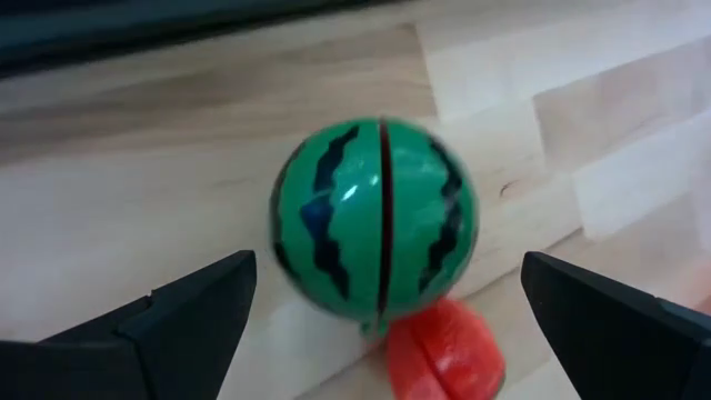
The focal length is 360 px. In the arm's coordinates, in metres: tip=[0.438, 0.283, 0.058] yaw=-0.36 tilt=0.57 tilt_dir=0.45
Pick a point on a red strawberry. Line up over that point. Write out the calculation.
Red strawberry: at (444, 350)
Going straight down, the gripper lands at: (391, 266)
Offset right in the image ≈ 0.025 m
Offset up in the image ≈ -0.031 m
Image right, in the arm's axes = (cos(yaw), sin(yaw)) = (cos(-0.36), sin(-0.36)) = (0.936, -0.352)
Image up, in the arm's axes = (-sin(yaw), cos(yaw)) = (0.352, 0.936)
Move = offset right · image right + offset up · image up = 0.025 · (0.936, -0.352) + (-0.031) · (0.352, 0.936) = (0.012, -0.038) m
Goal = tip + move = (0.438, 0.283) + (0.012, -0.038) = (0.450, 0.245) m
Distance to move = √(0.012² + (-0.038)²) = 0.040 m
Lined up to begin with (within 0.02 m)? 0.040 ≥ 0.02, so no
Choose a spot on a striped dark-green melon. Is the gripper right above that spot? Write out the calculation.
Striped dark-green melon: at (377, 223)
Going straight down, the gripper lands at: (391, 266)
Offset right in the image ≈ -0.014 m
Offset up in the image ≈ 0.013 m
Image right, in the arm's axes = (cos(yaw), sin(yaw)) = (cos(-0.36), sin(-0.36)) = (0.936, -0.352)
Image up, in the arm's axes = (-sin(yaw), cos(yaw)) = (0.352, 0.936)
Move = offset right · image right + offset up · image up = -0.014 · (0.936, -0.352) + 0.013 · (0.352, 0.936) = (-0.009, 0.017) m
Goal = tip + move = (0.438, 0.283) + (-0.009, 0.017) = (0.429, 0.300) m
Distance to move = √((-0.009)² + 0.017²) = 0.019 m
Lined up (within 0.02 m)? 0.019 < 0.02, so yes
